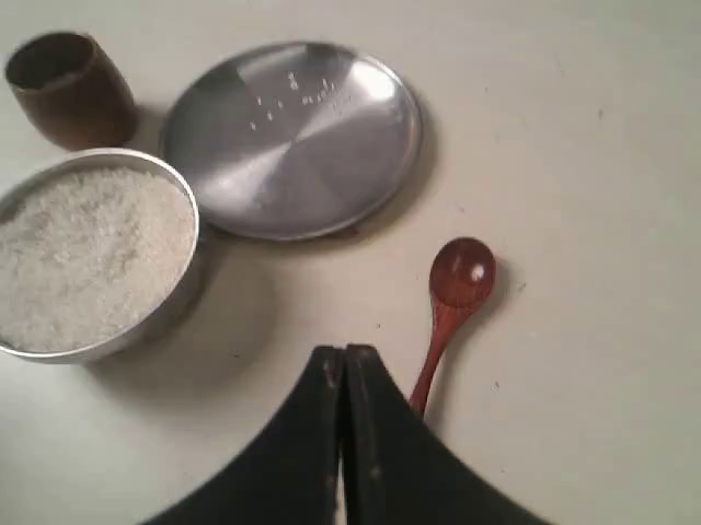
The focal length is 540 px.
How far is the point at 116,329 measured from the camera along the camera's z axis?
0.290 metres

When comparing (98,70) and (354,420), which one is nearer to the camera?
(354,420)

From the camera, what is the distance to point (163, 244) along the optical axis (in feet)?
1.065

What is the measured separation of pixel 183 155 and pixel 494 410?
0.284m

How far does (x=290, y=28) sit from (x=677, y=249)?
14.34 inches

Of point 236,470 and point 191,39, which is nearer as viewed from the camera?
point 236,470

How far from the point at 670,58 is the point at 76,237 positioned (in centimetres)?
46.9

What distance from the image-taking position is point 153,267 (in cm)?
31.5

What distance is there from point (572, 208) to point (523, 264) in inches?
2.32

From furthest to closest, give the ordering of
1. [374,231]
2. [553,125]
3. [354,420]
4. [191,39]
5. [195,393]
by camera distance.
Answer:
[191,39], [553,125], [374,231], [195,393], [354,420]

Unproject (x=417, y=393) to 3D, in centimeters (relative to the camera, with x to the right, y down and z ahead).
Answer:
(3.9, 8.7, 30.6)

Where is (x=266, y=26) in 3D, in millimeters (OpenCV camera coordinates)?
(-76, -198, 504)

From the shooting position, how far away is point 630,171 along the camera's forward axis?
38.9 centimetres

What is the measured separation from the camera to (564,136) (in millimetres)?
410

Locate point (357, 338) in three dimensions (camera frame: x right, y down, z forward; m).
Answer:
(0.005, 0.062, 0.338)

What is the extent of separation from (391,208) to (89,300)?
7.97 inches

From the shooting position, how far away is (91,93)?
1.253ft

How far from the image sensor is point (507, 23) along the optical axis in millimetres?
481

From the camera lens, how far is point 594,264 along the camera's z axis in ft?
1.159

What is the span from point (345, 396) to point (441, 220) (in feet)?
0.969

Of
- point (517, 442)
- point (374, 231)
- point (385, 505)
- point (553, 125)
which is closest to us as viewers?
point (385, 505)

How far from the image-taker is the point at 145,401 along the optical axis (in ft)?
1.076

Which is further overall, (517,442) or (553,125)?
(553,125)
